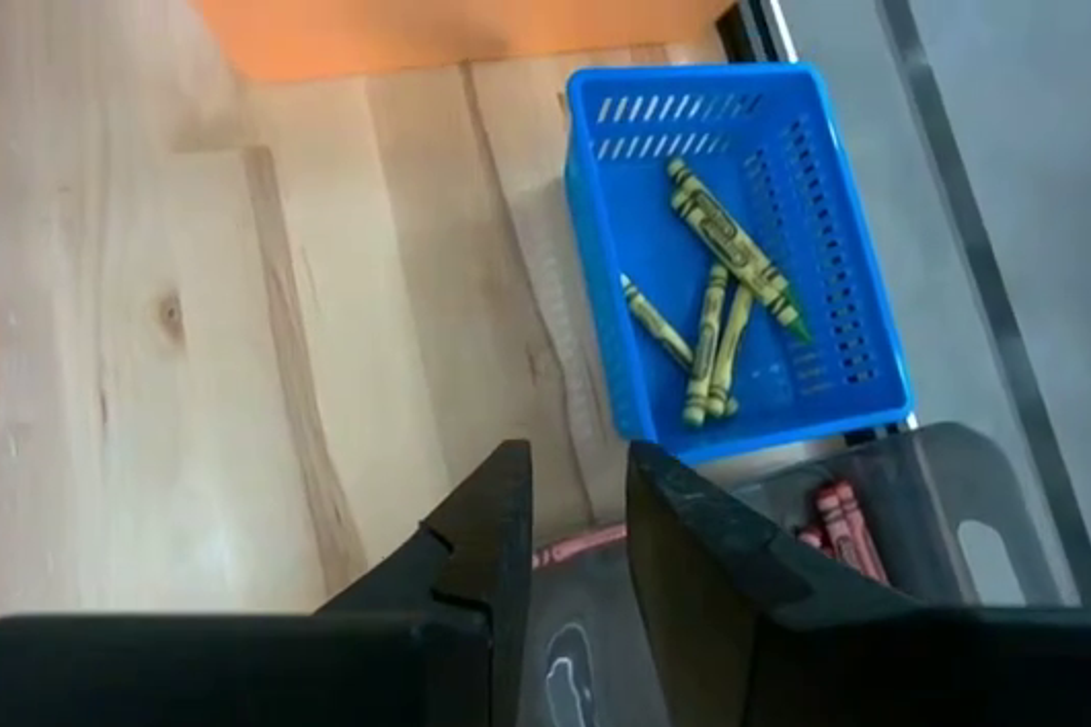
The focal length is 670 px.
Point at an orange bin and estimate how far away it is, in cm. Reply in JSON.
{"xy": [292, 40], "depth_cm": 26.8}
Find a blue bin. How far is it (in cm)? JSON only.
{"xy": [734, 116], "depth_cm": 29.7}
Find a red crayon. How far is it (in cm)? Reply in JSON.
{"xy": [845, 491], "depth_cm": 29.4}
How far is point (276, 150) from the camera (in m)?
0.280
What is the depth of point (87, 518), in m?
0.237
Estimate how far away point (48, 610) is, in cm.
22.9
